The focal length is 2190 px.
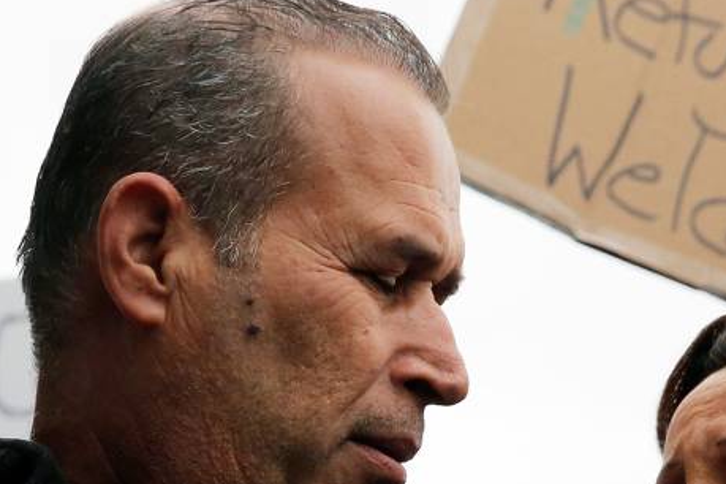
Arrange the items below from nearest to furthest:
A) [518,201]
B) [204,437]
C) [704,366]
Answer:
[204,437] < [704,366] < [518,201]

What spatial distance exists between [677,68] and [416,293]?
1.62 metres

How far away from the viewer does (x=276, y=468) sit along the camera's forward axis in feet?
7.59

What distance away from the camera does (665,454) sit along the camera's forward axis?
9.54 ft

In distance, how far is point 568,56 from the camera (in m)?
3.88

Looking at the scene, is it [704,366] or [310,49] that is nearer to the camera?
[310,49]

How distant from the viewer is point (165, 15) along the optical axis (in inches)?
99.8

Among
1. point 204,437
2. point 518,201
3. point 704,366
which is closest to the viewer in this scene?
point 204,437

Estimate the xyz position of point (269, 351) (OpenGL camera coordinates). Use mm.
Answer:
(-100, -118, -2341)

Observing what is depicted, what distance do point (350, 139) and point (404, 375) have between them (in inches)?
11.0

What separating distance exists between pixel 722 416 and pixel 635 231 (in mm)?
979

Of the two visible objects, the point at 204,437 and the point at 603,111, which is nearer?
the point at 204,437

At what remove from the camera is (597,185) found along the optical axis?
3.76m

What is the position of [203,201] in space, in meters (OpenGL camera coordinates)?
(-0.17, 0.04, -2.41)

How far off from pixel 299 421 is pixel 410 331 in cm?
17

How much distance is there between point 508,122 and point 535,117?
49mm

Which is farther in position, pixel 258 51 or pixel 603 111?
pixel 603 111

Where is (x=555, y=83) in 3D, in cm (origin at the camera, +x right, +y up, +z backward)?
(34, 28, -383)

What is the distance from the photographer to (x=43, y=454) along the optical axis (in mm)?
2257

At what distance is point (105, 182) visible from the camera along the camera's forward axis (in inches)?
96.3

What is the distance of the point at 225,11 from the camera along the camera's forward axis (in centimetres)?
255

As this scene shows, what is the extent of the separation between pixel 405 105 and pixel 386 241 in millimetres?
194

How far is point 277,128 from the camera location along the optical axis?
8.02 feet
